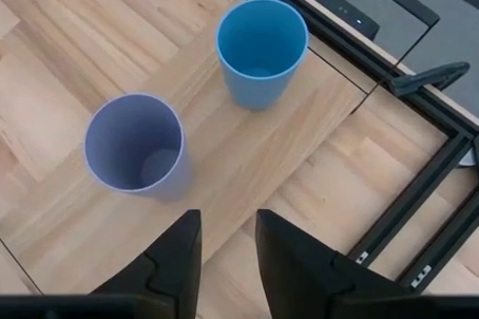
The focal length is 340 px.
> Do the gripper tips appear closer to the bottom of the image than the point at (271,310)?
No
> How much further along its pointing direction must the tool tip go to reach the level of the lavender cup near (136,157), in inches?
10 inches
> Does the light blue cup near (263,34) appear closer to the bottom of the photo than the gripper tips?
No
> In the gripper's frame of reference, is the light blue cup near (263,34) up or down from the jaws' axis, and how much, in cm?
Up: 6 centimetres
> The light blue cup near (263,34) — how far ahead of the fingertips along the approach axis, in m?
0.27 metres
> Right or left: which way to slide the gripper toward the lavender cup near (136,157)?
Left
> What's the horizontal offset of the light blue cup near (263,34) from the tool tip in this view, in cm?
Right: 5 centimetres
